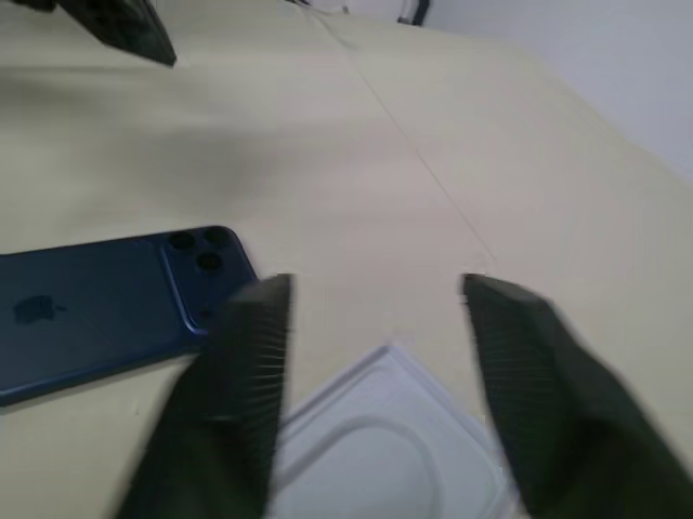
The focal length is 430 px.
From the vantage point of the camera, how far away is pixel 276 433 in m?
0.081

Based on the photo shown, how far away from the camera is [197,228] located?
0.779ft

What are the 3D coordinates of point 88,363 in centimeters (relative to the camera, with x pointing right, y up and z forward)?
(-10.4, -4.3, 17.5)

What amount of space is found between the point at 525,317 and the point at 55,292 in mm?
200

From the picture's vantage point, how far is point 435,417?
19.8cm

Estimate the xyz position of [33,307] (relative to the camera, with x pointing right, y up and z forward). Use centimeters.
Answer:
(-13.4, -2.1, 18.4)

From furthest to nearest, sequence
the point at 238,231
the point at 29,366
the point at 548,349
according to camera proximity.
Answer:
1. the point at 238,231
2. the point at 29,366
3. the point at 548,349

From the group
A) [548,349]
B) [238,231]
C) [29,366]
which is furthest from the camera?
[238,231]

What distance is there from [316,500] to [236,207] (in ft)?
0.559

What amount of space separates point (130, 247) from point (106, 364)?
0.066 meters

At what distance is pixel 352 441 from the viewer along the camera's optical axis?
18.1 cm

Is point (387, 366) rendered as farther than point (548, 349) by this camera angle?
Yes

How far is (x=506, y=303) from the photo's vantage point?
8.0 cm

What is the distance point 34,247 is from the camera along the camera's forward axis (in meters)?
0.210

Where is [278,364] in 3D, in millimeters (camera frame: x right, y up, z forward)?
(-12, -21, 84)

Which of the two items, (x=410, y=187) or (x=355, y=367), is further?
(x=410, y=187)

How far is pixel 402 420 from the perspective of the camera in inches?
7.61

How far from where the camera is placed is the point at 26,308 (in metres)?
0.183

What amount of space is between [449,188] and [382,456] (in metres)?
0.226

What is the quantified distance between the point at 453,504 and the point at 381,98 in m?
0.372

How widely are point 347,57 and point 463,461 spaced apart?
1.474ft

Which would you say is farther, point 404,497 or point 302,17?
point 302,17

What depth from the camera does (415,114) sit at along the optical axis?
1.403 ft
